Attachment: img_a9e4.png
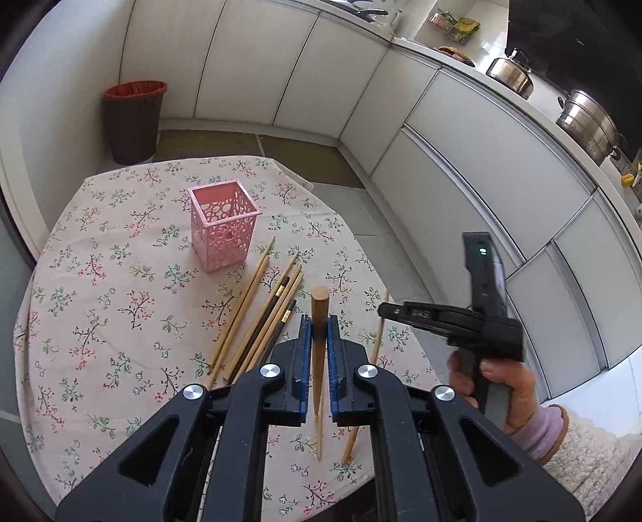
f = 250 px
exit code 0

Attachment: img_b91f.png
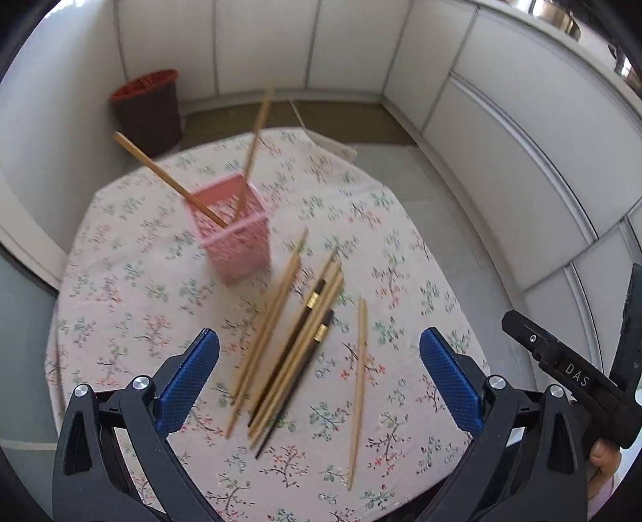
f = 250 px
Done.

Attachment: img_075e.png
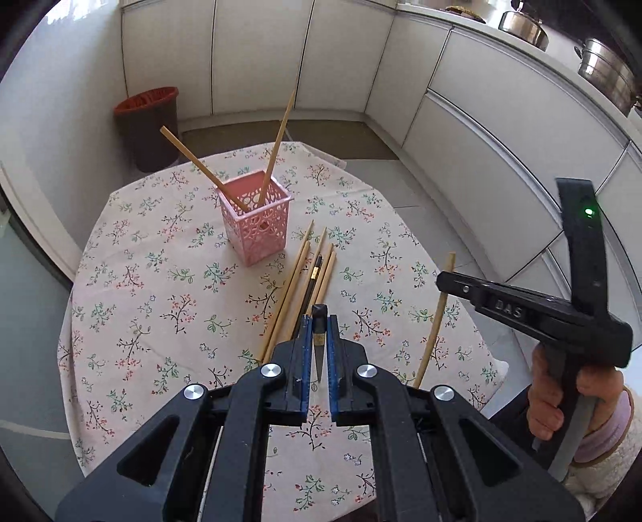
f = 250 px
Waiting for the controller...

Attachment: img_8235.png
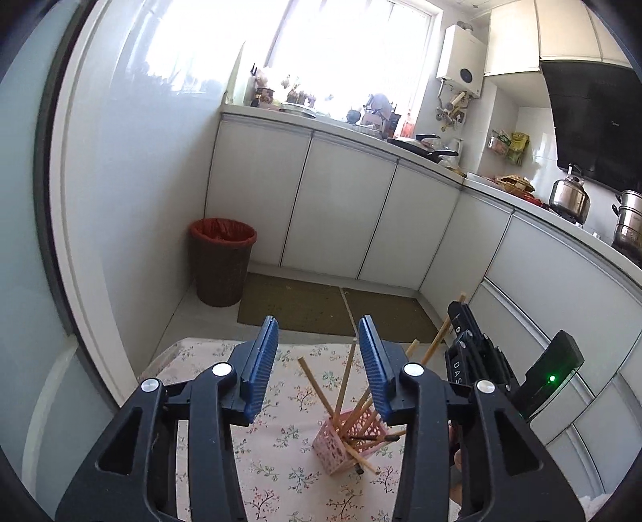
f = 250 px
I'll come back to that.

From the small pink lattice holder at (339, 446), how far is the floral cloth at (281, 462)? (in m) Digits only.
0.114
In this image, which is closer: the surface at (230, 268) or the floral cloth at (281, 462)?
floral cloth at (281, 462)
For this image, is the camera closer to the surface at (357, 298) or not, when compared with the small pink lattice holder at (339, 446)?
No
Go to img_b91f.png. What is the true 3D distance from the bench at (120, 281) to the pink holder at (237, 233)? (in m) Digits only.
0.218
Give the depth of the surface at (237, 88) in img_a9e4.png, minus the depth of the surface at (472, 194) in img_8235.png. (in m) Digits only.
-0.167
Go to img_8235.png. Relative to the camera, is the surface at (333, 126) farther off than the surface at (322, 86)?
No
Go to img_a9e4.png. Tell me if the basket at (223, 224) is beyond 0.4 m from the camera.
No
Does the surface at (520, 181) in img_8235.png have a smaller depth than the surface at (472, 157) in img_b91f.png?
No
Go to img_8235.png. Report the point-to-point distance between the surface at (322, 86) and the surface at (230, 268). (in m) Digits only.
1.314
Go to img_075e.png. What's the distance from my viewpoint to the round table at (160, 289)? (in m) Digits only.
0.296
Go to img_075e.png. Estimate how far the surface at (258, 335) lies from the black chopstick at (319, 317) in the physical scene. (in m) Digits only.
0.196
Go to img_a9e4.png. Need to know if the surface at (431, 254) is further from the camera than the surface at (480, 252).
Yes
